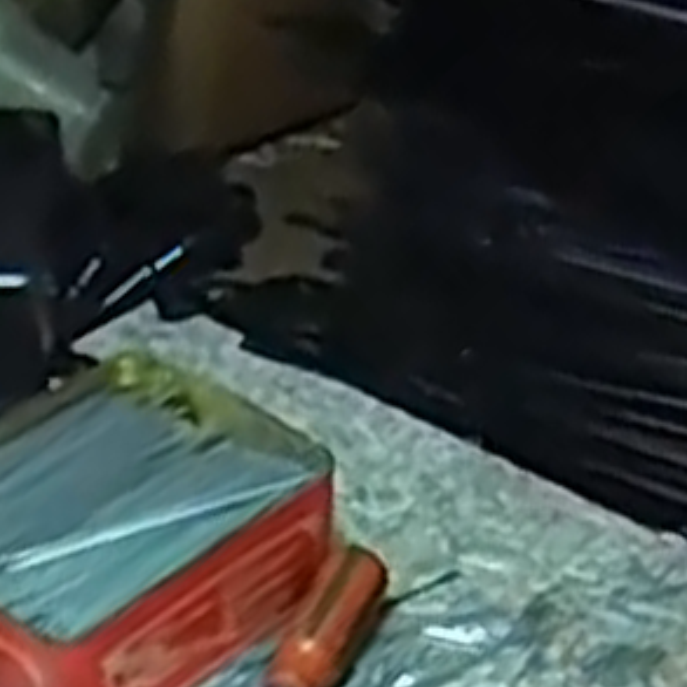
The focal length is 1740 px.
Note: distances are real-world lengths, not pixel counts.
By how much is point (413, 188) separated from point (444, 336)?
0.295 ft

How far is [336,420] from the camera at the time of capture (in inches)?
26.05

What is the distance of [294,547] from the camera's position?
54.6 centimetres

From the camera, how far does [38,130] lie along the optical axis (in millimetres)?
702

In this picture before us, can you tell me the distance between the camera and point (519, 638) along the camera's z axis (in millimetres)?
555

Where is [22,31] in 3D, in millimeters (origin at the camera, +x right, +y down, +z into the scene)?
(-145, -140, 814)

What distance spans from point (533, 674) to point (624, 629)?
0.039 m

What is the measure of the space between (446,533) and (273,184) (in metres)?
0.290

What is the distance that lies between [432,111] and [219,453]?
0.280 m

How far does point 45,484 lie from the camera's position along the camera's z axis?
56.4 centimetres

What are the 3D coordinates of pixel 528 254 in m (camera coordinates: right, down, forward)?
(0.076, -0.036, 0.714)

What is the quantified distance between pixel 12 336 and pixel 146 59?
0.219 meters

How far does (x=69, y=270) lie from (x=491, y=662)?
0.259 metres

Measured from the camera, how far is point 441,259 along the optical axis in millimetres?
716

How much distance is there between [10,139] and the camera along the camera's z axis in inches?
27.25

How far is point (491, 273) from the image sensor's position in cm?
71.0

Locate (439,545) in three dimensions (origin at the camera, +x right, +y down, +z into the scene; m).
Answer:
(0.033, 0.070, 0.597)

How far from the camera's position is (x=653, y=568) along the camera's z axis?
589mm
